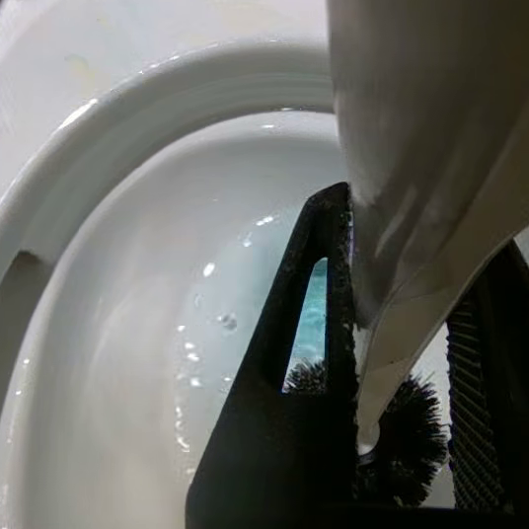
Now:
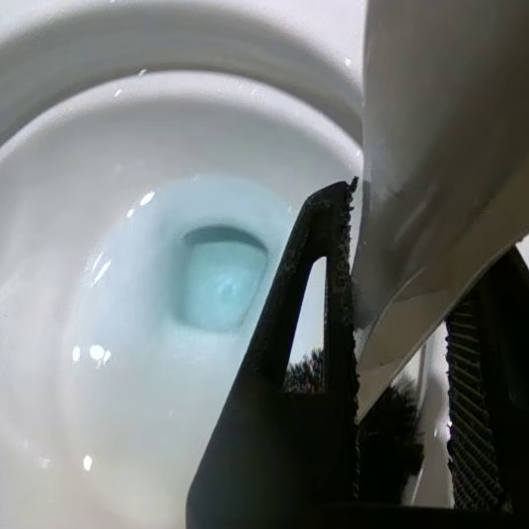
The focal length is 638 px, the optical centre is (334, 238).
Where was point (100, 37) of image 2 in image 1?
[227, 78]
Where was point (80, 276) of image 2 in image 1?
[187, 301]
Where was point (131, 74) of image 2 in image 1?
[251, 112]
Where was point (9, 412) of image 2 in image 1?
[116, 426]
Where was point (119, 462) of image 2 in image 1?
hidden
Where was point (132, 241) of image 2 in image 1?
[236, 270]
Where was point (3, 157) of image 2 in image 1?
[129, 185]
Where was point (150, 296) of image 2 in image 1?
[249, 324]
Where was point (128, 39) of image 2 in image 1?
[253, 81]
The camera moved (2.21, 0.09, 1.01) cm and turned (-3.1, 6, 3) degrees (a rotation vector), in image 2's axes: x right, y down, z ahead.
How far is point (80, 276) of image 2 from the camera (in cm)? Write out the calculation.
Match in image 1: (187, 301)
Lens distortion: small
Without the rotation = (187, 301) rotated by (3.1, -6, -3) degrees = (118, 277)
Parallax in x = 118 - 80 = 38 px
Pixels from centre = 118 - 334 = -216 px
Depth = (focal length * move right - pixels from centre * move ahead) / parallax = (638 * 2.21 - (-216) * 1.01) / 38 = (1409.98 - (-218.16)) / 38 = 1628.14 / 38 = 42.8 cm
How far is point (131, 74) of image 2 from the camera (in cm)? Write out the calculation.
Match in image 1: (251, 112)
Lens distortion: small
Without the rotation = (251, 112) rotated by (3.1, -6, -3) degrees = (173, 79)
Parallax in x = 173 - 131 = 42 px
Pixels from centre = 173 - 334 = -161 px
Depth = (focal length * move right - pixels from centre * move ahead) / parallax = (638 * 2.21 - (-161) * 1.01) / 42 = (1409.98 - (-162.61)) / 42 = 1572.59 / 42 = 37.4 cm
